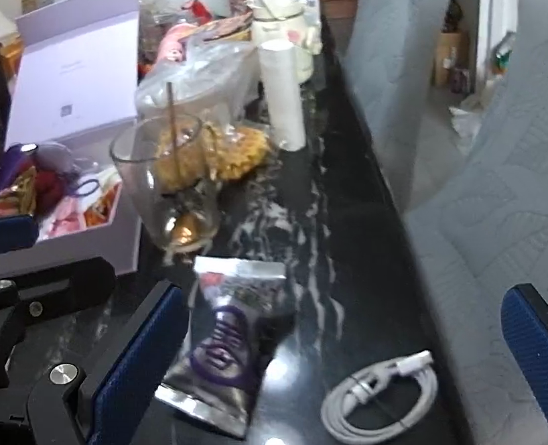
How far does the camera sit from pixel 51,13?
About 0.550 m from the camera.
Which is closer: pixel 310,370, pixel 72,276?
It's pixel 72,276.
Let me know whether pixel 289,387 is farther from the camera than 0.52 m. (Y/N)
N
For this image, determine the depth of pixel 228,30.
Close to 0.606 m.
